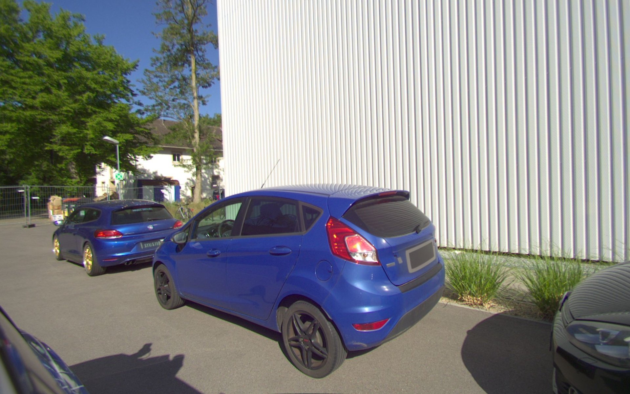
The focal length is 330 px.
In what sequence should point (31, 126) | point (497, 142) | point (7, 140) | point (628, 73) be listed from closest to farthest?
point (628, 73)
point (497, 142)
point (7, 140)
point (31, 126)

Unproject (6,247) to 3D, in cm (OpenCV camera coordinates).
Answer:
(-859, 142, 925)

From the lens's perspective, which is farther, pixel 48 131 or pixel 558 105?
pixel 48 131

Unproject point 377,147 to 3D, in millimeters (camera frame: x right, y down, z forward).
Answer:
(1506, -1043, 7299)

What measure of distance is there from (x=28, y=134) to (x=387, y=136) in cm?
2805

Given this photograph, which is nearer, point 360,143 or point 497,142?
point 497,142

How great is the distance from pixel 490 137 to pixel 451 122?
768 millimetres

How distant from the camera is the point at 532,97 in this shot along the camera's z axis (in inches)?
209

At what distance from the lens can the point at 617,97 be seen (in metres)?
4.66

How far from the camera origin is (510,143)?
5555mm

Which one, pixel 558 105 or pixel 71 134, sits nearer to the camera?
pixel 558 105

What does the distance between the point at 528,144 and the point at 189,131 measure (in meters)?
27.4

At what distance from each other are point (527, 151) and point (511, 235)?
4.53 ft

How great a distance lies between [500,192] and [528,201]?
0.43m

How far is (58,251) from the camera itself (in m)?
7.84

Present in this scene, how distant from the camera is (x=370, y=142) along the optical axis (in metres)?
7.41

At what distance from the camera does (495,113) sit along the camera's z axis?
5.66 m

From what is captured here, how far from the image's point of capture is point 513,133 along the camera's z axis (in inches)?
216

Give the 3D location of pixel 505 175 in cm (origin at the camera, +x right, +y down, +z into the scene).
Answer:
(336, -34, 563)

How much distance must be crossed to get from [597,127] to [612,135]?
206mm

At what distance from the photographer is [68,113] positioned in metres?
21.3

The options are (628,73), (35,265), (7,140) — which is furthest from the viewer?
(7,140)

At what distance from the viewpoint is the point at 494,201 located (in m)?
5.74
